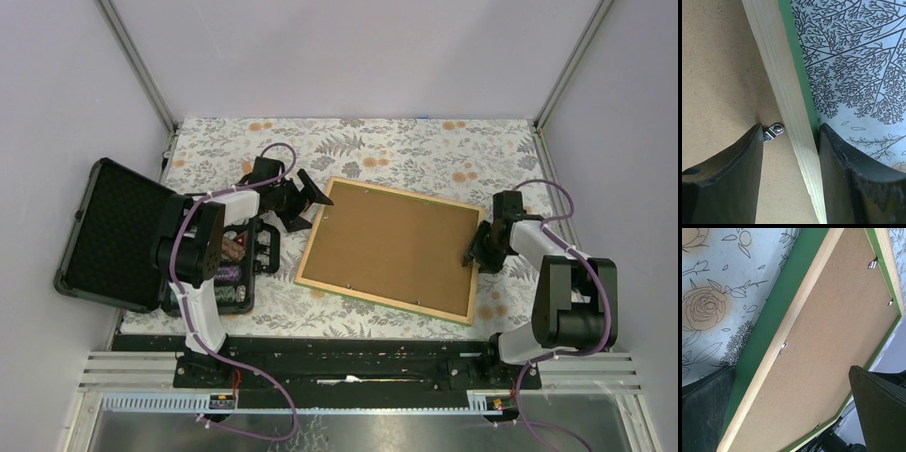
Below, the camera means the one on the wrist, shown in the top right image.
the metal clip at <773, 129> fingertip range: 1.7 cm
